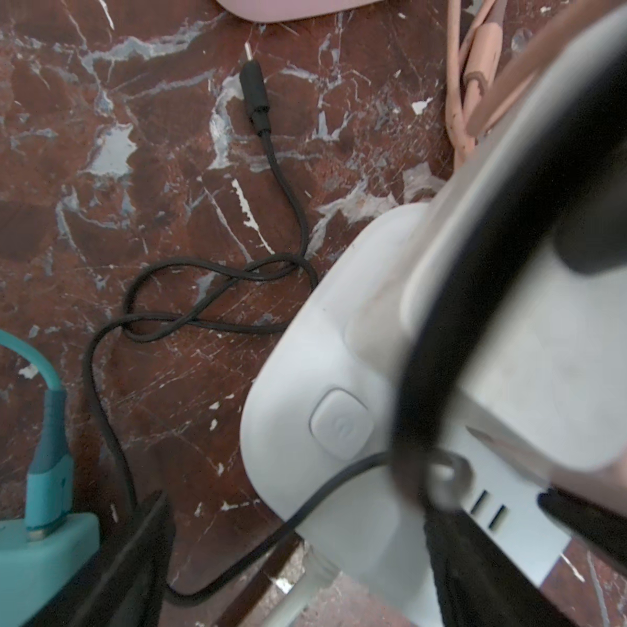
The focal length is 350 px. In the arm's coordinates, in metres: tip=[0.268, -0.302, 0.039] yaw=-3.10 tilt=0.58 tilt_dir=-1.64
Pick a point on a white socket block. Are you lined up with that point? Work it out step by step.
White socket block: at (305, 380)
Spot straight below the gripper: (295, 512)
Error right in the picture ≈ 0.002 m
Error up in the picture ≈ 0.033 m
Picture right, in the arm's axes = (cos(yaw), sin(yaw)) = (cos(-3.10), sin(-3.10)) = (-0.999, -0.042)
Picture up, in the arm's axes = (-sin(yaw), cos(yaw)) = (0.042, -0.999)
Move = error right × picture right + error up × picture up = 0.002 × (-0.999, -0.042) + 0.033 × (0.042, -0.999) = (-0.001, -0.033) m
New position = tip + move = (0.268, -0.302) + (-0.001, -0.033) = (0.267, -0.335) m
Distance to move = √((-0.001)² + (-0.033)²) = 0.033 m
Lined up (within 0.02 m)? 0.033 ≥ 0.02, so no
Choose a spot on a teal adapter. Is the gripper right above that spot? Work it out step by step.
Teal adapter: at (0, 570)
Spot straight below the gripper: (295, 512)
Error right in the picture ≈ -0.080 m
Error up in the picture ≈ -0.014 m
Picture right, in the arm's axes = (cos(yaw), sin(yaw)) = (cos(-3.10), sin(-3.10)) = (-0.999, -0.042)
Picture up, in the arm's axes = (-sin(yaw), cos(yaw)) = (0.042, -0.999)
Move = error right × picture right + error up × picture up = -0.080 × (-0.999, -0.042) + (-0.014) × (0.042, -0.999) = (0.079, 0.017) m
New position = tip + move = (0.268, -0.302) + (0.079, 0.017) = (0.347, -0.285) m
Distance to move = √(0.079² + 0.017²) = 0.081 m
Lined up (within 0.02 m)? 0.081 ≥ 0.02, so no
